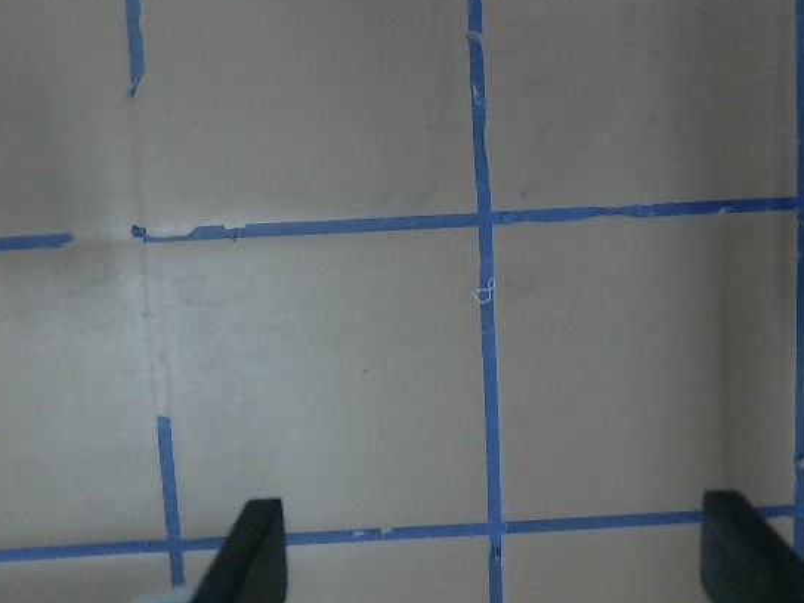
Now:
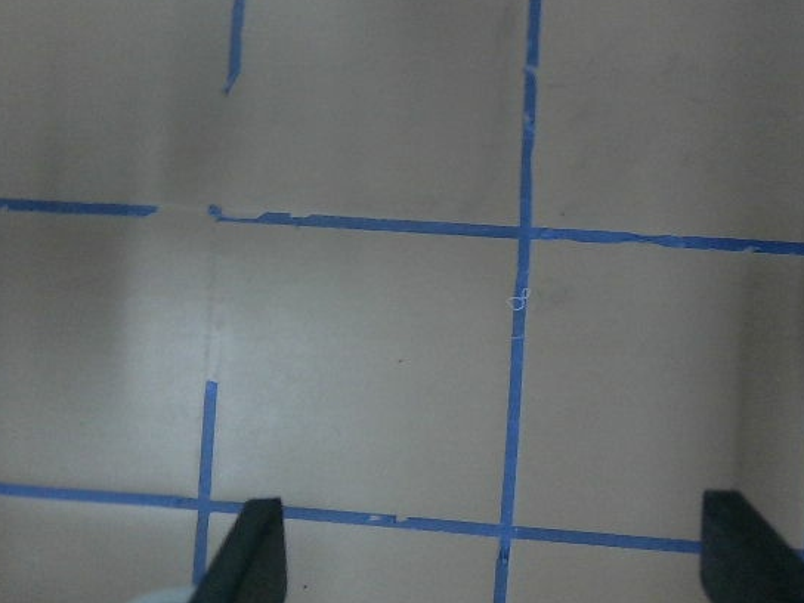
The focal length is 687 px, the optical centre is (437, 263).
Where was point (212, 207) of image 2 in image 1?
[134, 228]
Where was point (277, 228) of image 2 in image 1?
[211, 243]
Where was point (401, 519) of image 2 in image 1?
[386, 531]
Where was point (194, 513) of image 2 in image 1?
[166, 555]
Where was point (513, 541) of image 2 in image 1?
[504, 537]
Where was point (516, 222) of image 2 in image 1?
[474, 208]
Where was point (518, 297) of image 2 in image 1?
[484, 289]
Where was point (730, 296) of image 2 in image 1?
[706, 262]
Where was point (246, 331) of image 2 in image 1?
[193, 359]
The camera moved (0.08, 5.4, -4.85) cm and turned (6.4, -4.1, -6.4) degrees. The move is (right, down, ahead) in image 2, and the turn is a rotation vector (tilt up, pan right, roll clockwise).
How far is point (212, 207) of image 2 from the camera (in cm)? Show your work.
In image 1: (134, 228)
Lens distortion: small
Corrected for the turn = (134, 228) rotated by (-6.4, 4.1, 6.4) degrees = (193, 275)
Disparity in y = 275 - 207 = 68 px
Pixels from centre = 275 - 263 = 12 px
Depth = (focal length × move down - pixels from centre × move ahead) / disparity = (687 × 5.4 - 12 × (-4.85)) / 68 = (3709.8 - (-58.2)) / 68 = 3768 / 68 = 55.4 cm
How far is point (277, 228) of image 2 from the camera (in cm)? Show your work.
In image 1: (211, 243)
Lens distortion: small
Corrected for the turn = (211, 243) rotated by (-6.4, 4.1, 6.4) degrees = (263, 297)
Disparity in y = 297 - 228 = 69 px
Pixels from centre = 297 - 263 = 34 px
Depth = (focal length × move down - pixels from centre × move ahead) / disparity = (687 × 5.4 - 34 × (-4.85)) / 69 = (3709.8 - (-164.9)) / 69 = 3874.7 / 69 = 56.2 cm
